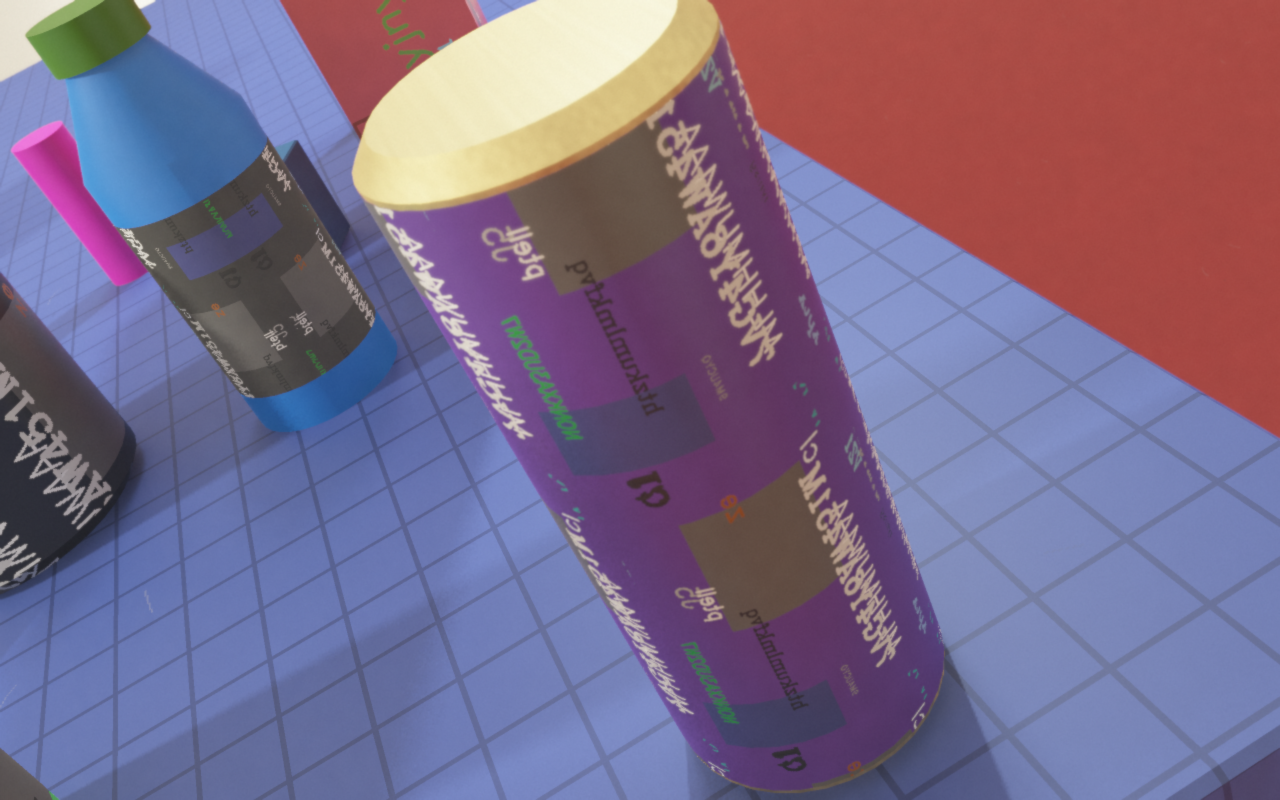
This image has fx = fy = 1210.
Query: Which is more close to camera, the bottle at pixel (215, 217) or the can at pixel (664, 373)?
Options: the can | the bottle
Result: the can
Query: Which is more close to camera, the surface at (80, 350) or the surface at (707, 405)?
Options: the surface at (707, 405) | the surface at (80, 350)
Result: the surface at (707, 405)
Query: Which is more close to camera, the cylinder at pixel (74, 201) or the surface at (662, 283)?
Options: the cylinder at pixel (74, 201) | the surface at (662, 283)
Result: the surface at (662, 283)
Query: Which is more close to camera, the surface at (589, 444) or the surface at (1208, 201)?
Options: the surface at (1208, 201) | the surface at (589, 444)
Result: the surface at (589, 444)
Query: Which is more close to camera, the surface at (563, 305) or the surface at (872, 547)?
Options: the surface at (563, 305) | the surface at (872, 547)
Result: the surface at (563, 305)
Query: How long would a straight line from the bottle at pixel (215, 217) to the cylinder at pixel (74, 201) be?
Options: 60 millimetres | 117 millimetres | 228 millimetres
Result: 228 millimetres
